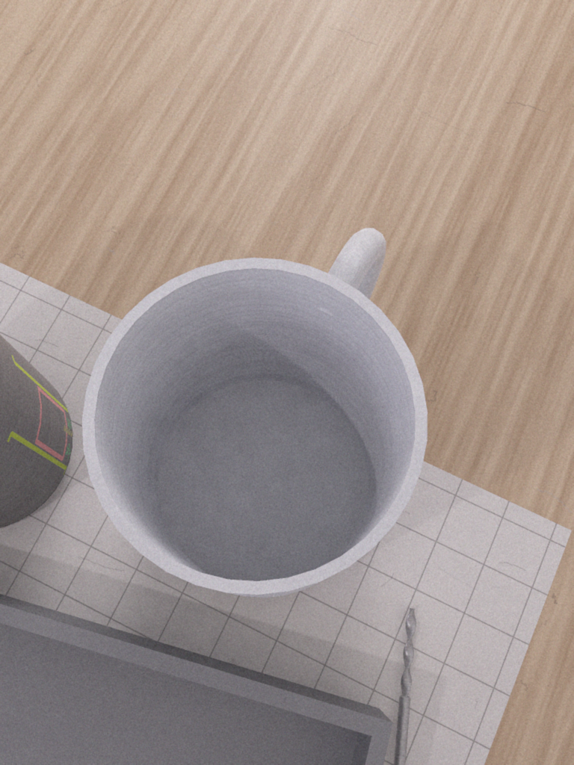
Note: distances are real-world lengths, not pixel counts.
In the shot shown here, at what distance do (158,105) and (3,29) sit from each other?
0.08 metres

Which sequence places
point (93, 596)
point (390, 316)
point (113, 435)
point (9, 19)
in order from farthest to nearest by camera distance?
point (9, 19) → point (390, 316) → point (93, 596) → point (113, 435)

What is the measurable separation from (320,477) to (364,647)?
0.208 ft

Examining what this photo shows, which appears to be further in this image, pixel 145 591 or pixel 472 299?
pixel 472 299

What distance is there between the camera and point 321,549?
0.28 m

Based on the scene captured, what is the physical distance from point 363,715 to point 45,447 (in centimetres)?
13.6

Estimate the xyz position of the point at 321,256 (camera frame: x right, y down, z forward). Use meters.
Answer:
(0.014, -0.053, 0.322)

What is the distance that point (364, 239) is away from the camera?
22.3cm

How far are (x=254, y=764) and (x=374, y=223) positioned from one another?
21.4 cm

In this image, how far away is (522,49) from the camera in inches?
13.84

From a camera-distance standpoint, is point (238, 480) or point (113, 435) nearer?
point (113, 435)

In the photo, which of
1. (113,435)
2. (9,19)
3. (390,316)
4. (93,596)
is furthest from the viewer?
(9,19)

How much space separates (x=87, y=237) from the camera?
0.32 meters

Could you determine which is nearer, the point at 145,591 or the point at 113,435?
the point at 113,435

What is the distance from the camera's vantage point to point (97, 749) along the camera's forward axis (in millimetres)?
266

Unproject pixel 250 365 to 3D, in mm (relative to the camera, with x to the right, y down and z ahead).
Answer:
(-14, -6, 283)

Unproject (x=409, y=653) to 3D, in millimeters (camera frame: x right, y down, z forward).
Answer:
(44, 97, 276)

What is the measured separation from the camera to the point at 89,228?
0.33m

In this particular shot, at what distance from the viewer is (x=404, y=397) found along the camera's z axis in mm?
203

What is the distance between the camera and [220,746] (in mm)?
267

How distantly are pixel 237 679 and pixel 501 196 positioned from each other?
0.731 ft

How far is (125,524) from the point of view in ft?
0.60
